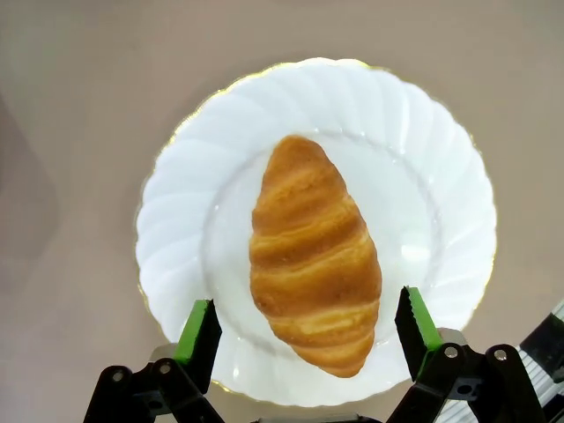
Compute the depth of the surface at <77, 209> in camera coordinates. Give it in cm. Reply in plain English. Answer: The camera sees the surface at <77, 209> at a depth of 17.8 cm.
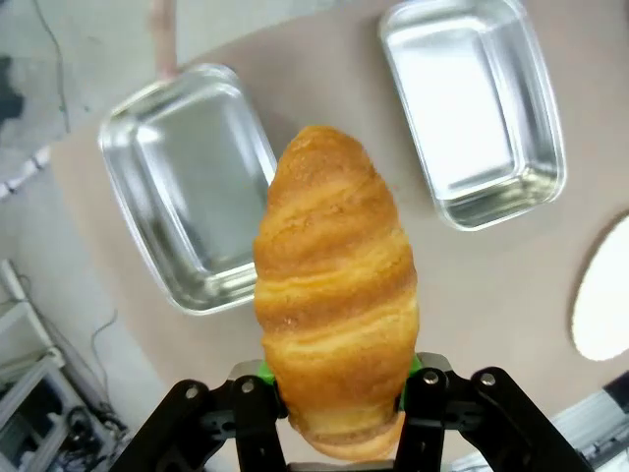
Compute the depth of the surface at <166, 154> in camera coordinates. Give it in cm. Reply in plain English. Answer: The camera sees the surface at <166, 154> at a depth of 29.8 cm.
